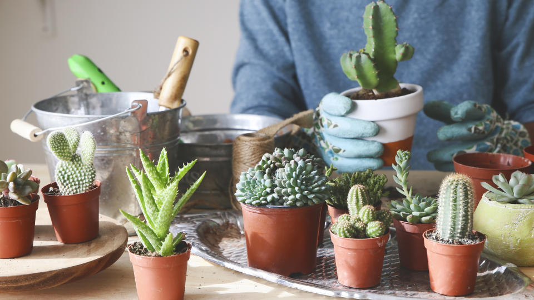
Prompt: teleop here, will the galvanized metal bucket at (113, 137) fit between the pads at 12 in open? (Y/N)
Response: Y

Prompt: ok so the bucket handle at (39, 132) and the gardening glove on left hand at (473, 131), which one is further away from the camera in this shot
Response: The gardening glove on left hand is more distant.

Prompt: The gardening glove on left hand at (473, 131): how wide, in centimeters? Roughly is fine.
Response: 11 cm or so.

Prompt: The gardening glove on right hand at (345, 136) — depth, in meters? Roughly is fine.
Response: Maybe 1.02 m.

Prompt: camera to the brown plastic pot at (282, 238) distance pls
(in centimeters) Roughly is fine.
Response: Close to 82 cm.

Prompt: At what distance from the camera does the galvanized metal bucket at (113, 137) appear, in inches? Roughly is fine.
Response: That's 37 in.

